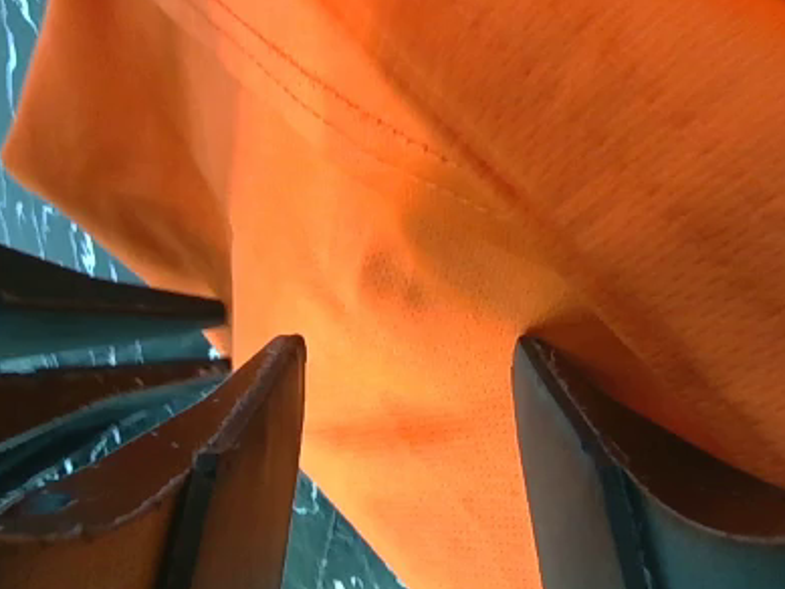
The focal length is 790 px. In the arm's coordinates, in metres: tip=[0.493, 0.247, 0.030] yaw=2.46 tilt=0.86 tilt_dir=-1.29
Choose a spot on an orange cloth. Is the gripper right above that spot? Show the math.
Orange cloth: pixel (654, 67)
Going straight down, the gripper lands at: (422, 343)
Gap right in the picture ≈ 0.048 m
Gap up in the picture ≈ 0.060 m
Picture right, in the arm's axes = (cos(yaw), sin(yaw)) = (cos(2.46), sin(2.46)) = (-0.777, 0.630)
Picture up, in the arm's axes = (-sin(yaw), cos(yaw)) = (-0.630, -0.777)
Move = gap right × picture right + gap up × picture up = 0.048 × (-0.777, 0.630) + 0.060 × (-0.630, -0.777) = (-0.075, -0.016) m
New position = tip + move = (0.493, 0.247) + (-0.075, -0.016) = (0.418, 0.231) m
Distance to move = √((-0.075)² + (-0.016)²) = 0.077 m
Lined up (within 0.02 m)? 0.077 ≥ 0.02, so no
